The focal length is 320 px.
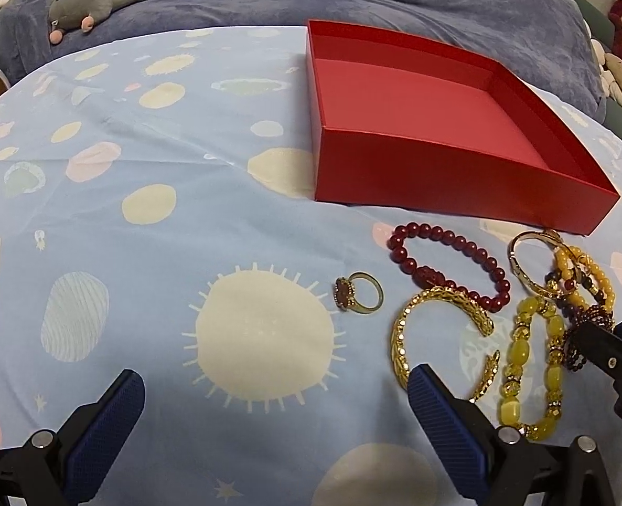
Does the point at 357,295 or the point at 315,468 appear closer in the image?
the point at 315,468

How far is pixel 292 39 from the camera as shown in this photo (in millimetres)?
367

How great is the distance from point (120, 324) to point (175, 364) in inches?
1.38

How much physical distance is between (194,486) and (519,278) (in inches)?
7.85

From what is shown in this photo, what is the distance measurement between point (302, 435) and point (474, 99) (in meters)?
0.37

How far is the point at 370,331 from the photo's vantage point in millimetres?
139

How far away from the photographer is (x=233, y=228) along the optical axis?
16.5cm

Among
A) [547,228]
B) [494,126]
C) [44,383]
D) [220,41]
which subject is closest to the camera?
[44,383]

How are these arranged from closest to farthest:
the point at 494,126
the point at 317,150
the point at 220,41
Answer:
the point at 317,150 → the point at 494,126 → the point at 220,41

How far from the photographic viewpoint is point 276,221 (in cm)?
17.0

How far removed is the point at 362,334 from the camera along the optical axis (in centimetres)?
13.8

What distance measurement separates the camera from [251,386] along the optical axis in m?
0.12

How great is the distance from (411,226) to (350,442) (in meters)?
0.12

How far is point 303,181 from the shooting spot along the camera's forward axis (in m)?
0.19

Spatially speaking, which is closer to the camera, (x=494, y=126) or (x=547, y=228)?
(x=547, y=228)

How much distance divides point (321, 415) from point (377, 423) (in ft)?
0.08

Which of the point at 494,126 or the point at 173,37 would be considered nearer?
the point at 494,126

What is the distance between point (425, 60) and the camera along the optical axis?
0.31 m

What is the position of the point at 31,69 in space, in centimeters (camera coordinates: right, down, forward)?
(-90.8, -65.8, 64.0)

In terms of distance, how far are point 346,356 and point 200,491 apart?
0.08 m

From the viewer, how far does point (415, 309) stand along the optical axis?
14.8 centimetres

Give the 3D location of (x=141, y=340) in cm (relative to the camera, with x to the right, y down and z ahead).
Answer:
(-7.4, 3.8, 12.4)

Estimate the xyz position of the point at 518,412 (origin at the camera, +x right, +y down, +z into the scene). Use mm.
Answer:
(100, 71, 114)
